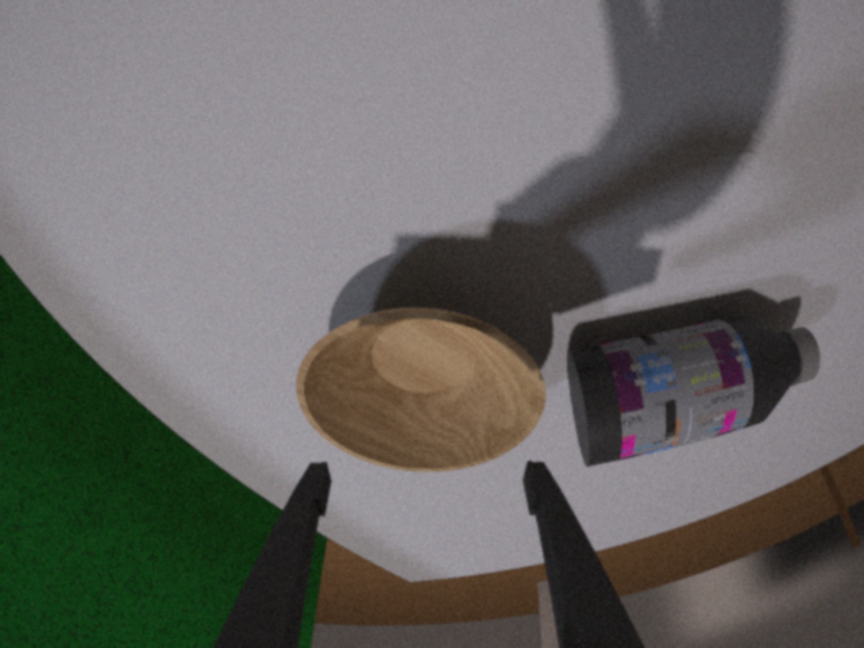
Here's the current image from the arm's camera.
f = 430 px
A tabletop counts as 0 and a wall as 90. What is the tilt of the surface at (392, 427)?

roughly 48°

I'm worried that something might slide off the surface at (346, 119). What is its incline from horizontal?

roughly 0°

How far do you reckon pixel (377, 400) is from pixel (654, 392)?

roughly 13.4 cm

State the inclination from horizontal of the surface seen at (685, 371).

roughly 66°

